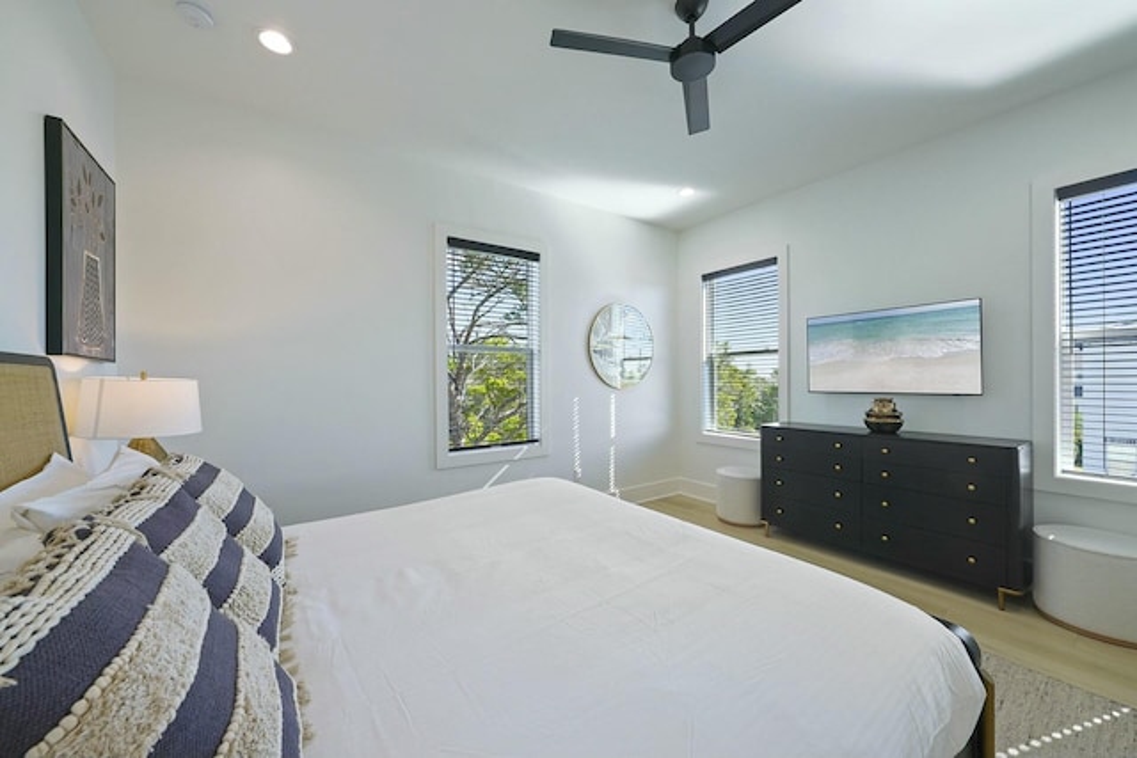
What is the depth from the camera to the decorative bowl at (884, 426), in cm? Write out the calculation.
Edges: (864, 424), (903, 424)
Physical size parallel to the image plane ≈ 25.9 cm
Size in pixels = 903 - 864 = 39 px
Focal length ≈ 450 px
Depth = focal length * physical size / size in pixels = 450 * 25.9 / 39 = 298.8 cm
